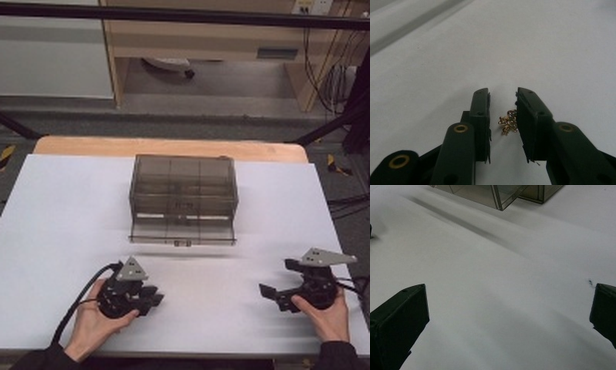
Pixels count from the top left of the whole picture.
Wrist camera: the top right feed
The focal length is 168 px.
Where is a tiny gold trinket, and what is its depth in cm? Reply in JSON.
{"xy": [509, 122], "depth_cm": 11.5}
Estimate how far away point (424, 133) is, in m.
0.104
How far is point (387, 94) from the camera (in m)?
0.111
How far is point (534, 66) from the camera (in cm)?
14.0
